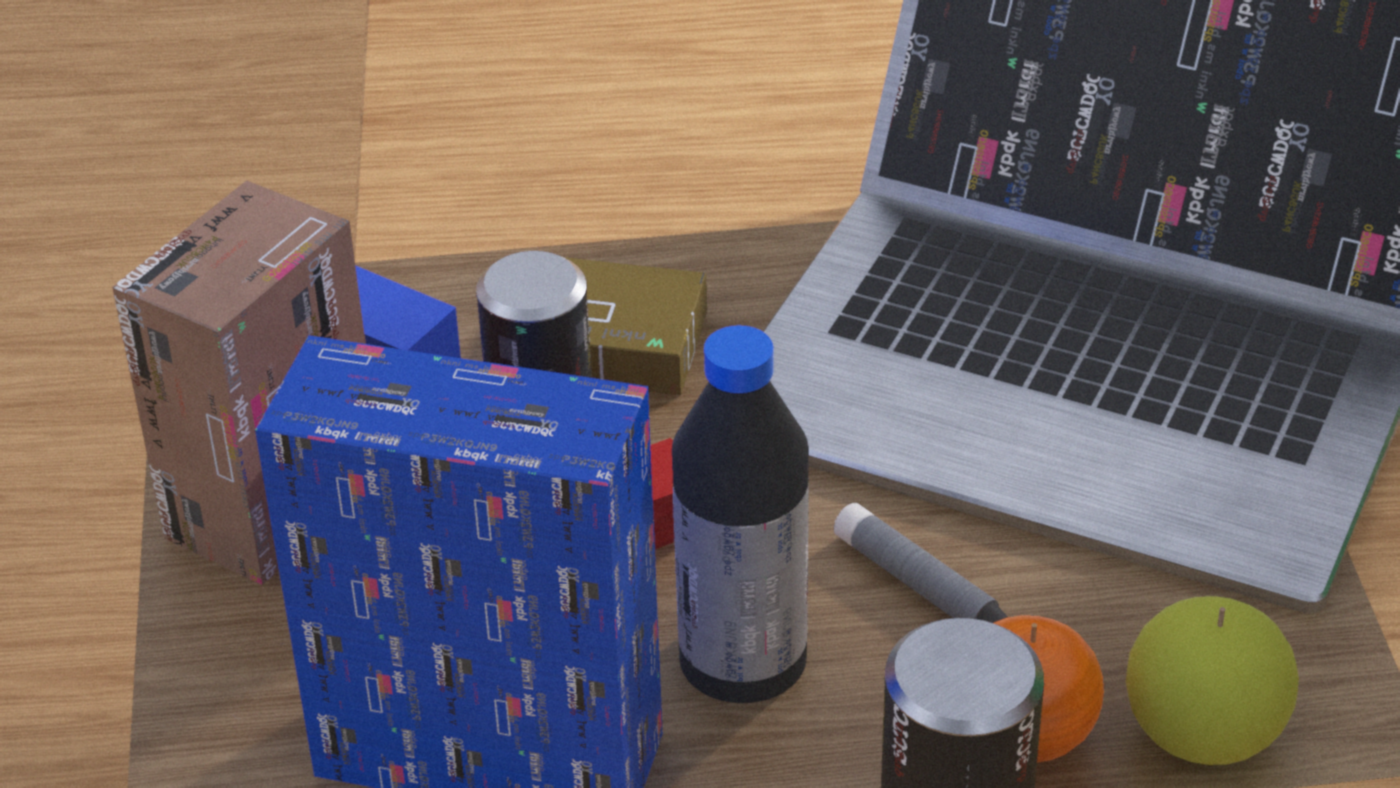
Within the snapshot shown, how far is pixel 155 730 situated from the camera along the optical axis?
126.6cm

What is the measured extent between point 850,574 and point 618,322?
204mm

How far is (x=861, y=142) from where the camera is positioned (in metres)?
1.612

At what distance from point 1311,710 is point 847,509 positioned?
0.803ft

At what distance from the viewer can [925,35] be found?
1.533 m

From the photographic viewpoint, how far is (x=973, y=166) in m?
1.530

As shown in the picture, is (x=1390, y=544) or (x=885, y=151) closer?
(x=1390, y=544)

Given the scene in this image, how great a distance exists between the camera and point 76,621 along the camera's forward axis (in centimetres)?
219.6

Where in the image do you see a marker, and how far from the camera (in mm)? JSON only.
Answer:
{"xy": [915, 566], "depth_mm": 1314}

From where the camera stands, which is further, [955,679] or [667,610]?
[667,610]

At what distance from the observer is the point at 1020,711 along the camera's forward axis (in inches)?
43.43

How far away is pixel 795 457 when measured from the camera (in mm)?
1193

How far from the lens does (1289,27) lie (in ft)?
4.784

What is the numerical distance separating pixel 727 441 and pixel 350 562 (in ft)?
0.563

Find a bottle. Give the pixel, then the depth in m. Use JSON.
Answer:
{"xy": [741, 527], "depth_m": 1.197}

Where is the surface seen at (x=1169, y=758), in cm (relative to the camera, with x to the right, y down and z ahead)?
(21.6, 16.7, 124.1)

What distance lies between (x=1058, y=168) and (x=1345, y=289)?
0.172 meters

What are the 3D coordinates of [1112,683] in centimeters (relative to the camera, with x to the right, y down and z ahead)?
(19.5, 13.7, 127.7)

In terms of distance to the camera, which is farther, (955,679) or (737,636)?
(737,636)
